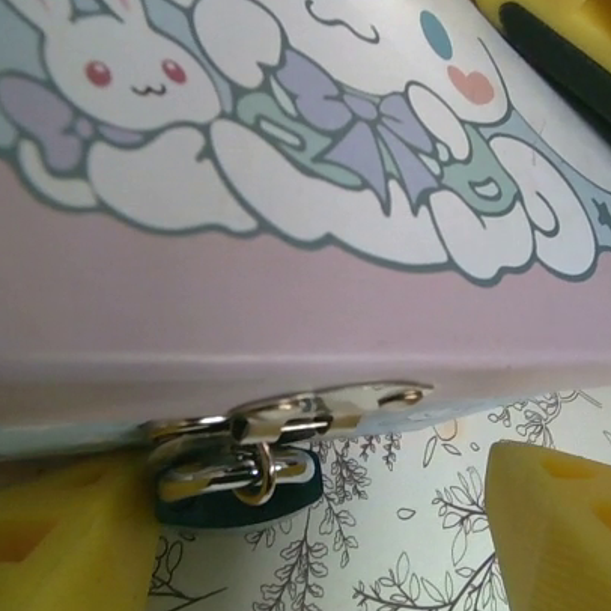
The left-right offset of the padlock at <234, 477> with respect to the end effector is 1.2 centimetres to the left.
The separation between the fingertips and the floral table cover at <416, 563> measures 5.6 centimetres.
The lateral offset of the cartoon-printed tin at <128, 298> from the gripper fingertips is 1.5 centimetres to the left.
